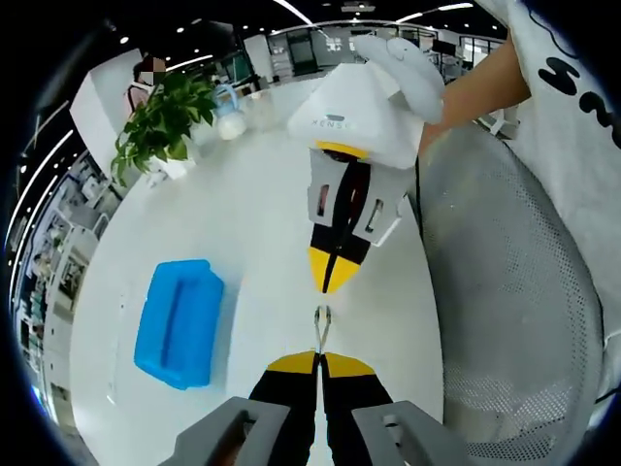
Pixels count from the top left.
Question: Give me the direct distance from the tweezers at (320, 328) to pixel (150, 229). Round it.
Answer: Approx. 20 in.

Question: Give me the direct distance from pixel (166, 269) to pixel (342, 304). Round it.
Answer: Approx. 11 in.

Question: Give me the direct distance from pixel (319, 325) to pixel (265, 255). Round it.
Answer: Approx. 5 in.

Question: Give me the direct distance from pixel (170, 244) to pixel (385, 161). Round it.
Answer: Approx. 18 in.

Question: How far does the camera sit from the tweezers at (320, 328)? Round it.
Answer: Approx. 9 in.

